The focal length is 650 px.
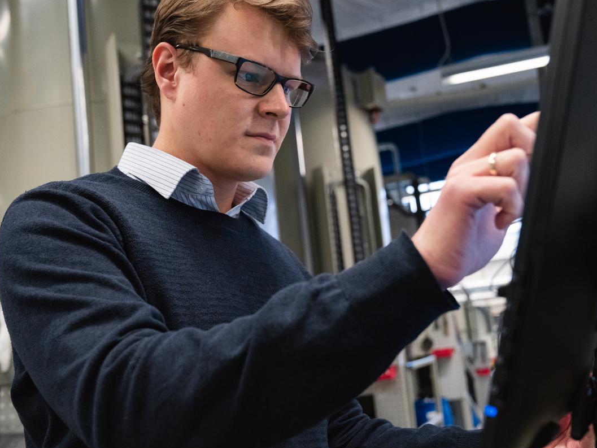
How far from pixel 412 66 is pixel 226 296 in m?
5.19

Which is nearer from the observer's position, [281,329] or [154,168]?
[281,329]

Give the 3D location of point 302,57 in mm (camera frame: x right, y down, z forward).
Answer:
(7, -297, 1159)

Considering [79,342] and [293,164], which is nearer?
[79,342]

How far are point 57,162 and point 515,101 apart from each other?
6167 mm

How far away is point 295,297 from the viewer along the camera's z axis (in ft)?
1.76

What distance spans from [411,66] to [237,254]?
16.6 feet

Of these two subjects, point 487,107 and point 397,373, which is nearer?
point 397,373

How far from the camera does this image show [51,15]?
7.05 feet

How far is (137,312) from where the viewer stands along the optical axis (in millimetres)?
624

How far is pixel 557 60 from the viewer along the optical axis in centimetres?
44

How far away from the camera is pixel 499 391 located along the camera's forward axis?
1.47 feet

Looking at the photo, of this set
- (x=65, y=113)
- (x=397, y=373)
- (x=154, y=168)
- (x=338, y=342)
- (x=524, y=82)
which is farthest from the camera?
(x=524, y=82)

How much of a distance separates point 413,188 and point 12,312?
5.15 meters

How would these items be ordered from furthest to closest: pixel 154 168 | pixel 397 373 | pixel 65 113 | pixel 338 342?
pixel 397 373 > pixel 65 113 > pixel 154 168 > pixel 338 342

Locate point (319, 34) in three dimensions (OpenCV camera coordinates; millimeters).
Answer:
(170, -1535, 5254)

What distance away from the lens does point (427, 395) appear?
15.5 feet

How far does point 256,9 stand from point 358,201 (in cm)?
311

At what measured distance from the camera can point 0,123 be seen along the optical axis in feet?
7.19

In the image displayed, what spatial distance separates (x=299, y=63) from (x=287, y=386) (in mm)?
657

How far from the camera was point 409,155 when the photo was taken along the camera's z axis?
790cm

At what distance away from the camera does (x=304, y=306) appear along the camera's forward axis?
0.53 meters

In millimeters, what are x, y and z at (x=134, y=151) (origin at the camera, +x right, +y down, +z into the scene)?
(-259, -115, 1038)
